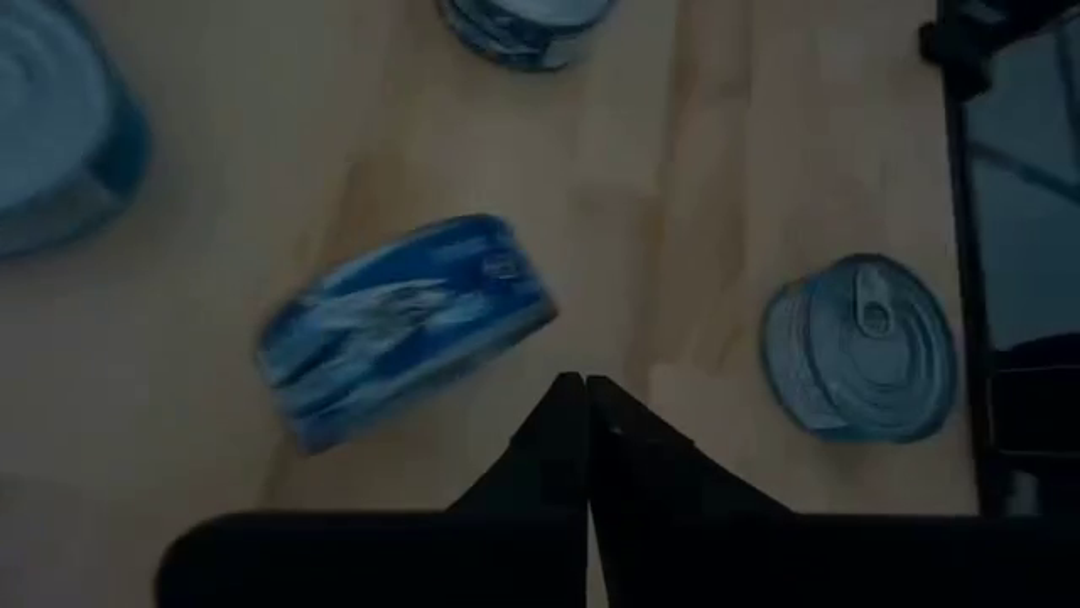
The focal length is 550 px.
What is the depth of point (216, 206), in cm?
19.6
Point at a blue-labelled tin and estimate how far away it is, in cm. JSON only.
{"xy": [429, 304], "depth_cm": 13.8}
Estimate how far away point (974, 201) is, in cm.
33.7
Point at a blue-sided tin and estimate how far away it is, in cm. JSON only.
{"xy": [856, 336], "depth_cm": 24.2}
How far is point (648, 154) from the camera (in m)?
0.27
